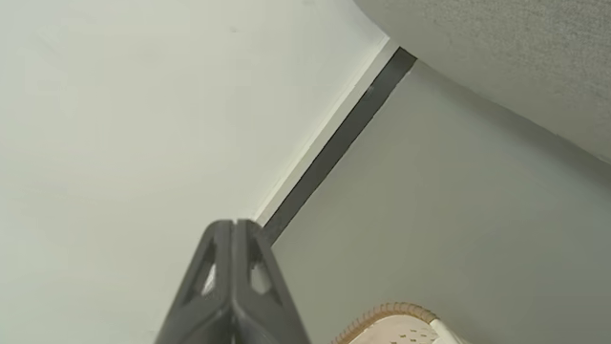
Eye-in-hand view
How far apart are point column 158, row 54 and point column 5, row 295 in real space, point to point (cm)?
Approximately 48.8 cm.
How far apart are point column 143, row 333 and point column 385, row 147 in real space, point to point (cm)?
Approximately 56.3 cm.
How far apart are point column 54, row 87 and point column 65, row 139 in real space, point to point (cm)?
Approximately 7.5 cm.
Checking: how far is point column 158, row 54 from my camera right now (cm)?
61.7 cm.
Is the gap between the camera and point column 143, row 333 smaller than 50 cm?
no
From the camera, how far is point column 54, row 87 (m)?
Around 0.593 m.
